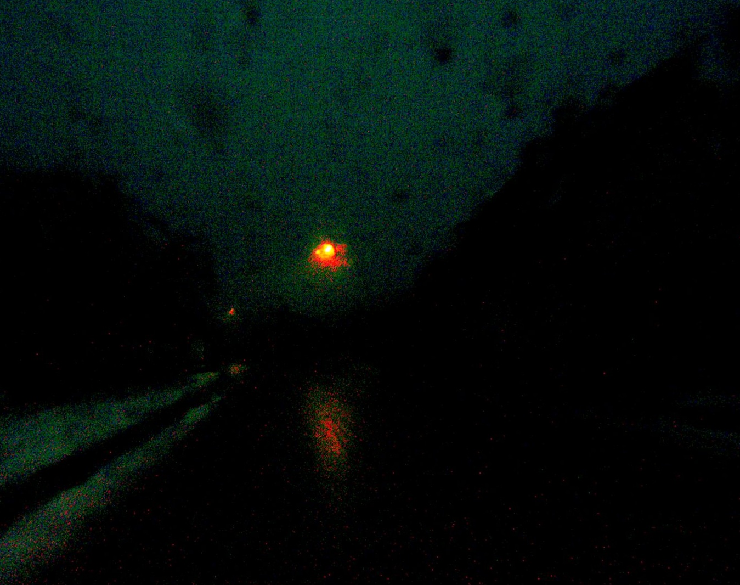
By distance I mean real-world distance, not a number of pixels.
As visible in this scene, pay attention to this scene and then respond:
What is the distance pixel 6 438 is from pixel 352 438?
641 cm

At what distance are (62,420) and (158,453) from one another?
4582mm

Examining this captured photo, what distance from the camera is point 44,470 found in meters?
5.55

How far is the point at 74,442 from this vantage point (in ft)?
23.3

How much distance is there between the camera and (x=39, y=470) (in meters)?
5.46

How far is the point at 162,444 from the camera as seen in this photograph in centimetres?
737

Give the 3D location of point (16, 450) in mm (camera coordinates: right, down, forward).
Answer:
(-5421, 2414, 6594)

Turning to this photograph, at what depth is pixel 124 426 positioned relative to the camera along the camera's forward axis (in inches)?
344

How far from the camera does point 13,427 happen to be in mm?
9894

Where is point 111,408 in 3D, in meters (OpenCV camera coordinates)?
(-6.50, 2.90, 11.22)

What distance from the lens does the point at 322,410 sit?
12.1 meters

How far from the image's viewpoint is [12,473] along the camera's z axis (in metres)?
5.18

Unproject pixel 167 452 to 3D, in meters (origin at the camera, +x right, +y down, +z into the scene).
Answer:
(-3.13, 2.43, 6.89)

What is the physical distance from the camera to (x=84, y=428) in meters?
8.27
